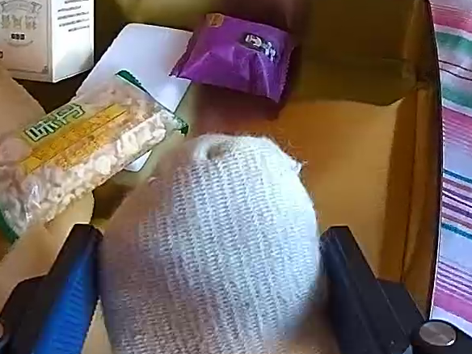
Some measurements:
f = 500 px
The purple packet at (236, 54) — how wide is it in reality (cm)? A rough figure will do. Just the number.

6

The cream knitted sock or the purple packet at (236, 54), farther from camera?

purple packet

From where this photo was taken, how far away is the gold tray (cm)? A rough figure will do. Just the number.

28

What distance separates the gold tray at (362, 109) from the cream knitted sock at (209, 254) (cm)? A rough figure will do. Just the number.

20

